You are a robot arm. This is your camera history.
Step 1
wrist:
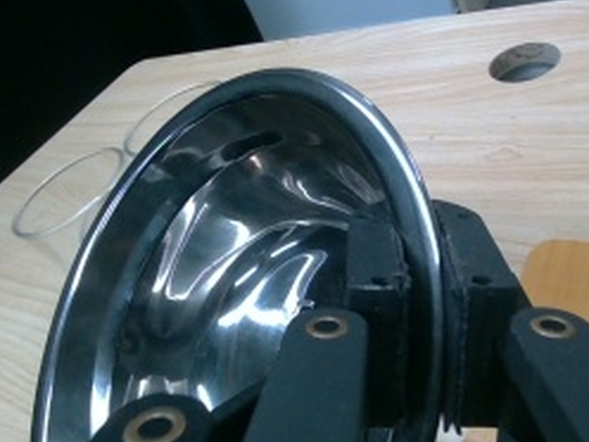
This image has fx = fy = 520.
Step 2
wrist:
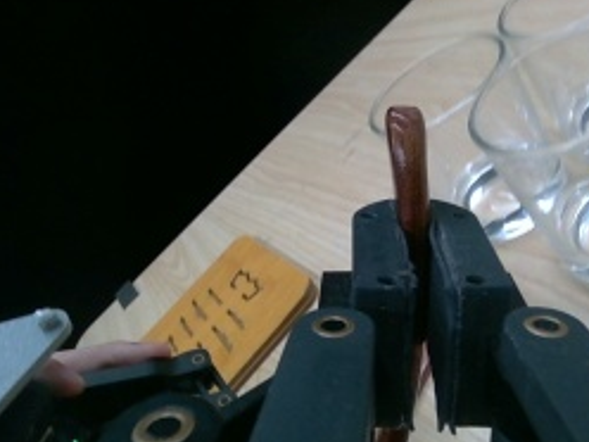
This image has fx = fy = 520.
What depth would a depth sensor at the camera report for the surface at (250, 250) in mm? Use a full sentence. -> The z-distance from the camera to the surface at (250, 250) is 418 millimetres.
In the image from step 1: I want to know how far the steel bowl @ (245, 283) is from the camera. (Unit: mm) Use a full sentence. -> The distance from the camera to the steel bowl @ (245, 283) is 180 millimetres.
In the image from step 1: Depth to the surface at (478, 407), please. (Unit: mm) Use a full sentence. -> The surface at (478, 407) sits 78 millimetres from the camera.
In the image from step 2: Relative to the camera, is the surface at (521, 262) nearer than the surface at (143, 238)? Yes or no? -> yes
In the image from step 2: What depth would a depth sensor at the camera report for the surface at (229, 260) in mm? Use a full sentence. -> The distance between the lens and the surface at (229, 260) is 430 millimetres.
